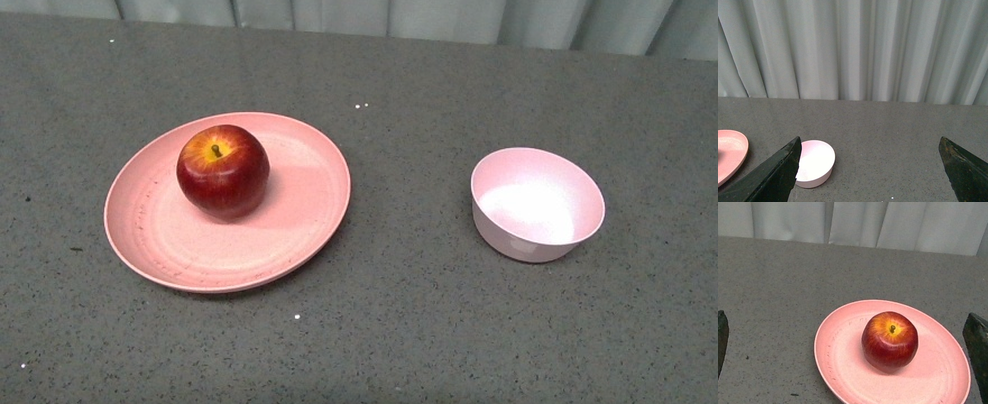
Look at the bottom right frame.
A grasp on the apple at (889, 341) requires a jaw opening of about 7.6 centimeters.
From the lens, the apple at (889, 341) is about 38.1 centimeters away.
